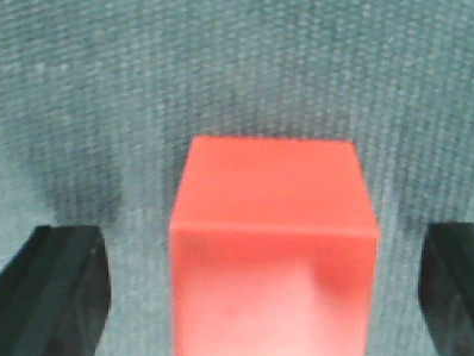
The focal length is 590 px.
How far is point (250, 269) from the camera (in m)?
0.094
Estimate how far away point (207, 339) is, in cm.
9.9
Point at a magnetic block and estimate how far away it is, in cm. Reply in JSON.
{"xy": [274, 231], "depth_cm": 9.1}
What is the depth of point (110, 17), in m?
0.109
